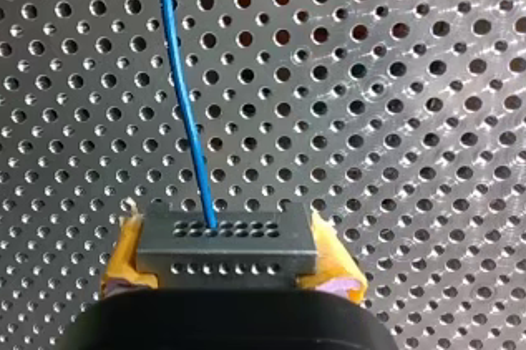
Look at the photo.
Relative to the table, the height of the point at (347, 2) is 0 millimeters.
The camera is 279 millimeters above the table.
